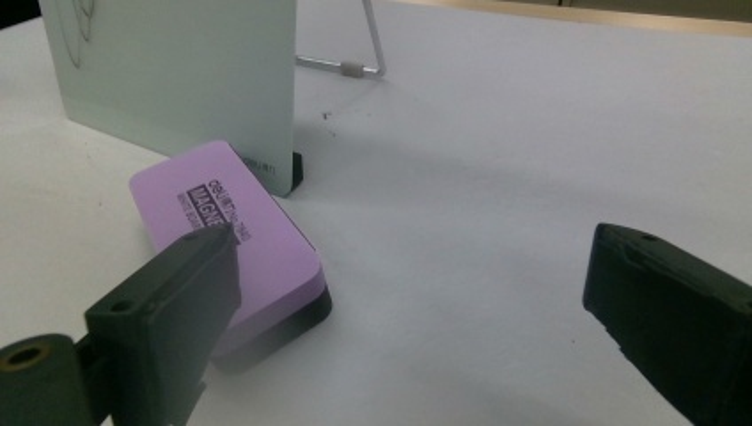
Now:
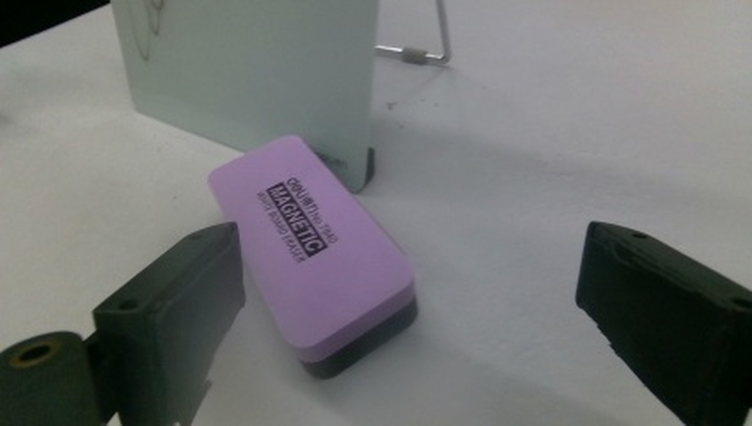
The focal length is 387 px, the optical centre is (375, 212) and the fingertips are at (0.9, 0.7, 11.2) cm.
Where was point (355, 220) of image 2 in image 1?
[270, 219]
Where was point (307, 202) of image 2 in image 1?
[226, 202]
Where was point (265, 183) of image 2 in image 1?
[186, 185]
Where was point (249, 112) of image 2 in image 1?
[179, 119]
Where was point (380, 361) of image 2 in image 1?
[292, 355]
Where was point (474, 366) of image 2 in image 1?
[397, 360]
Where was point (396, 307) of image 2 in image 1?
[305, 300]
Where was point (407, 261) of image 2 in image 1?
[315, 256]
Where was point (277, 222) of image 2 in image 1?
[194, 222]
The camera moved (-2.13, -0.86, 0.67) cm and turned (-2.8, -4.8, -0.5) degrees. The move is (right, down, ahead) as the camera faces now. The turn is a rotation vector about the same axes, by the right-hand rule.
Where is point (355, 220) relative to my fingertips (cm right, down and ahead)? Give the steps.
Same point in image 1: (270, 219)
Lens distortion: small
Corrected for the turn = (270, 219) rotated by (2.8, 4.8, 0.5) degrees = (304, 199)
Parallax in x = 304 - 355 = -51 px
Pixels from centre = 304 - 375 = -71 px
Depth = (focal length × move right - pixels from centre × move ahead) / parallax = (387 × (-2.13) - (-71) × 0.67) / (-51) = (-824.31 - (-47.57)) / (-51) = -776.74 / (-51) = 15.2 cm
Right of the camera = (x - centre x) × depth / focal length = (355 - 375) × 15.2 / 387 = -0.8 cm
Down from the camera = (y - centre y) × depth / focal length = (220 - 212) × 15.2 / 387 = 0.3 cm
From the fingertips = (right, down, depth) - fingertips = (-0.8, 0.3, 15.2) - (0.9, 0.7, 11.2) = (-1.7, -0.4, 4.0) cm
Between the fingers? no
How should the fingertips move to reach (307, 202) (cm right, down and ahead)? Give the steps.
Same point in image 1: (226, 202)
Lens distortion: small
Corrected for the turn = (226, 202) rotated by (2.8, 4.8, 0.5) degrees = (262, 182)
Parallax in x = 262 - 307 = -45 px
Pixels from centre = 262 - 375 = -113 px
Depth = (focal length × move right - pixels from centre × move ahead) / parallax = (387 × (-2.13) - (-113) × 0.67) / (-45) = (-824.31 - (-75.71)) / (-45) = -748.6 / (-45) = 16.6 cm
Right of the camera = (x - centre x) × depth / focal length = (307 - 375) × 16.6 / 387 = -2.9 cm
Down from the camera = (y - centre y) × depth / focal length = (202 - 212) × 16.6 / 387 = -0.4 cm
From the fingertips = (right, down, depth) - fingertips = (-2.9, -0.4, 16.6) - (0.9, 0.7, 11.2) = (-3.8, -1.1, 5.4) cm
Between the fingers? no
